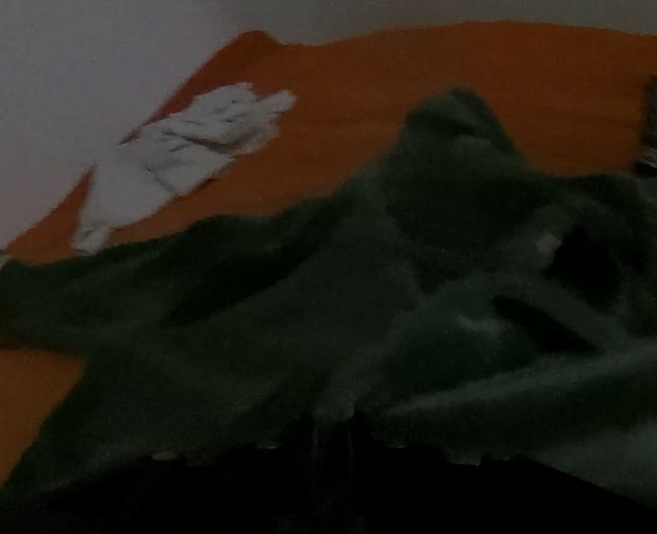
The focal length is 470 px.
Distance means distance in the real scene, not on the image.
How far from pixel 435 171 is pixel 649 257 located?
149 millimetres

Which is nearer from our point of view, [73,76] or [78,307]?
[78,307]

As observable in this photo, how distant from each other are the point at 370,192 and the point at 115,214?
0.427 meters

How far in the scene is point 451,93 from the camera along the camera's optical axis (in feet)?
1.101

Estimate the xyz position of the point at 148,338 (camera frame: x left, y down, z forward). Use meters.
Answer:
(0.135, 0.051, 0.333)

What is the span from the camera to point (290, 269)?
1.067 feet

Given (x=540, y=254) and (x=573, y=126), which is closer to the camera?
(x=540, y=254)

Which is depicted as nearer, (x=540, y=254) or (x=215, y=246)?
(x=540, y=254)

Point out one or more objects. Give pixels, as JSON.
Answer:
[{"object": "bed", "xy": [397, 54]}]

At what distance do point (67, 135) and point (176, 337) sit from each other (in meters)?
0.722

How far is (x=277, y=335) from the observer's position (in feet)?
0.952

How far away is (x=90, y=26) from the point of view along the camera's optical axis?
0.811 metres

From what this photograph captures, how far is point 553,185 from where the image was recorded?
26.8cm

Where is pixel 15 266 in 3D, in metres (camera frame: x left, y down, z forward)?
(0.449, -0.013, 0.574)

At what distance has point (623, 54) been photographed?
1.612ft

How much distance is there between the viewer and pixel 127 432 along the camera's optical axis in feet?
0.920

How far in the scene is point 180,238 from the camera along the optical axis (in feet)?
1.313

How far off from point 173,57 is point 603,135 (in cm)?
93.0
